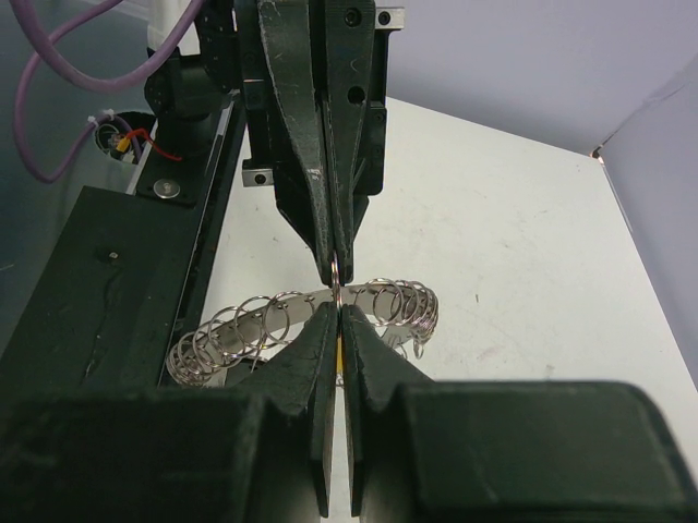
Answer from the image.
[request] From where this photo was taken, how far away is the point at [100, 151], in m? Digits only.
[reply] 0.523
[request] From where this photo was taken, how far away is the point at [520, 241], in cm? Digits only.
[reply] 67.4
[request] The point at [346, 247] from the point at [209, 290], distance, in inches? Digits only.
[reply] 13.2
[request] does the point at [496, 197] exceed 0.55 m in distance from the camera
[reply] yes
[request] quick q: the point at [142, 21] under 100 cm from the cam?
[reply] yes
